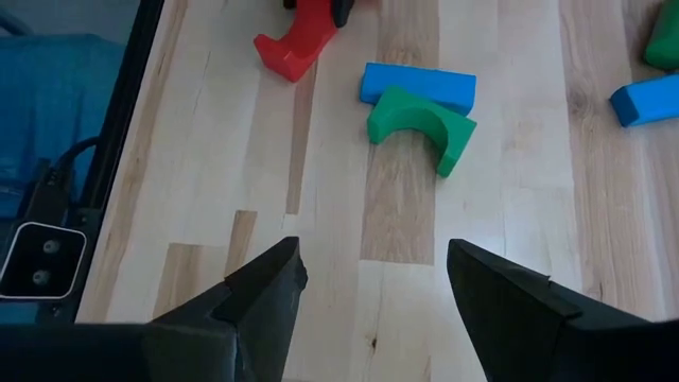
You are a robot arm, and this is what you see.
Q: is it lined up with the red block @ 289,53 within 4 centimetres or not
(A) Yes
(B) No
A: B
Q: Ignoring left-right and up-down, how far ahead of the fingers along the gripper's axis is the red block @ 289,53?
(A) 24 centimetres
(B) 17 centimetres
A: B
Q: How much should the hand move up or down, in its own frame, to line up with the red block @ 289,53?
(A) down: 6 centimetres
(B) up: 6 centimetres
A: B
